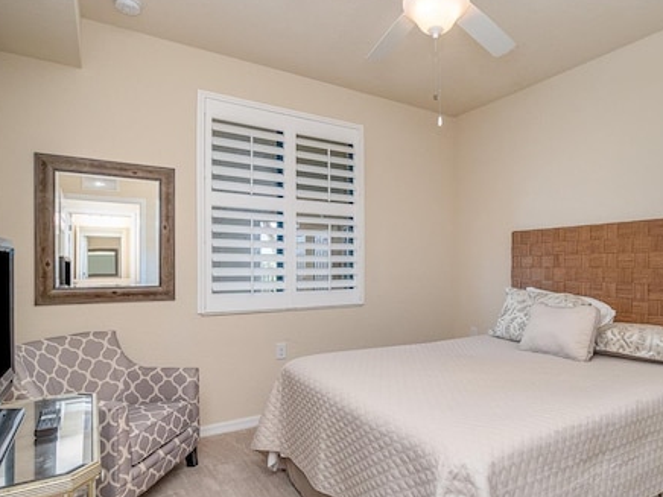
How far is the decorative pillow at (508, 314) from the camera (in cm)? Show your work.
Endpoints: (523, 289), (504, 339)
Real size ≈ 37.7 cm
Size in the image = √((523 - 504)² + (339 - 289)²) = 53 px
Focal length ≈ 440 px
Distance from the camera = focal length × real size / size in the image = 440 × 37.7 / 53 = 313.0 cm
